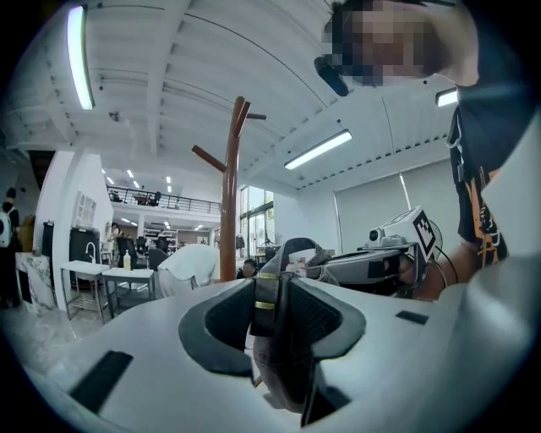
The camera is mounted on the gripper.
Input: Let me know whether the spot at pixel [324, 226] is farther from the camera than 700 cm.
(A) No
(B) Yes
Output: A
Input: Let me know whether the spot at pixel [339, 164] is farther from the camera than 660 cm.
(A) No
(B) Yes
Output: A
Input: Let me know whether the spot at pixel [165, 279] is farther from the camera than 200 cm.
(A) Yes
(B) No
Output: B
